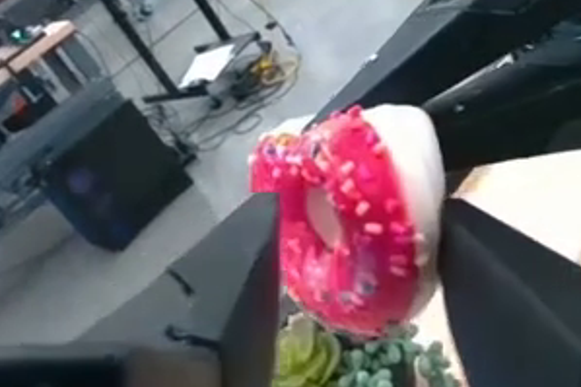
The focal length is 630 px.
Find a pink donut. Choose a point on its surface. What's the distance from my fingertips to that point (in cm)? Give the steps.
Where the fingertips would meet: at (367, 224), depth ≈ 11.0 cm
Pink donut: at (344, 220), depth ≈ 10.6 cm
Forward = object depth - fingertip depth = 10.6 - 11.0 = -0.4 cm
Right of the fingertips ≈ -0.4 cm
Down from the fingertips ≈ -0.1 cm
Total distance = sqrt(forward^2 + right^2 + down^2) = sqrt((-0.4)^2 + (-0.4)^2 + (-0.1)^2) = 0.6 cm
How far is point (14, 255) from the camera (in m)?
3.169
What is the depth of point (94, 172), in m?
2.561
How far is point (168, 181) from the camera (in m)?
2.767
